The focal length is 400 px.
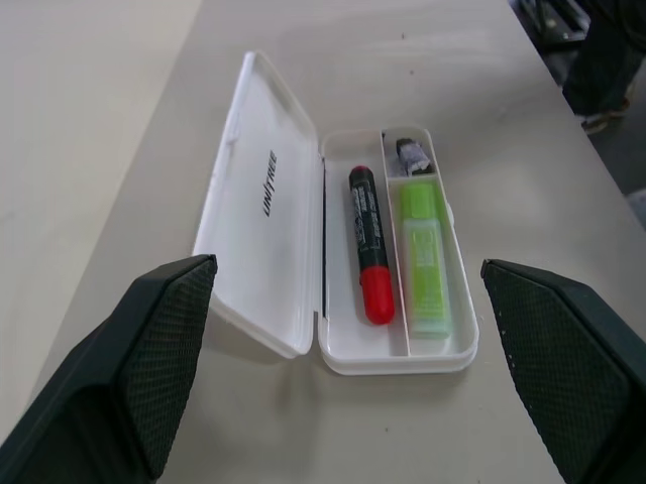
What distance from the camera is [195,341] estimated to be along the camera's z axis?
0.09m

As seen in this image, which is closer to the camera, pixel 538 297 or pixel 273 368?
pixel 538 297

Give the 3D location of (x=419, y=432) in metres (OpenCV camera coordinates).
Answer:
(0.048, 0.093, 0.194)

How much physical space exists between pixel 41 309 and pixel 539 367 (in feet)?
1.08

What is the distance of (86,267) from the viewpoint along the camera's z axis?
0.31 meters

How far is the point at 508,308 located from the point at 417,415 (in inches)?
5.12

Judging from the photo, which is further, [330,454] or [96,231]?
[96,231]

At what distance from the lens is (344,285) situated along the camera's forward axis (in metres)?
0.25

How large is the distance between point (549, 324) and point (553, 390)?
0.01 metres

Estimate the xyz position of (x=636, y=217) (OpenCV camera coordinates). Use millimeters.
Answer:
(204, -17, 255)

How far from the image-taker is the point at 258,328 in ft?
0.56

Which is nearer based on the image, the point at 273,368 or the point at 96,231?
the point at 273,368

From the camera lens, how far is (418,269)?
0.24m

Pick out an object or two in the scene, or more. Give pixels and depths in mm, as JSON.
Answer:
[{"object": "red marker", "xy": [369, 242], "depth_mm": 250}]

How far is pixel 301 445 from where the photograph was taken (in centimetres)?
20.0

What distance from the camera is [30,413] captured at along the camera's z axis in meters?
0.05

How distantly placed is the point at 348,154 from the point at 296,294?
142mm

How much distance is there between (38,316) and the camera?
28.6 centimetres
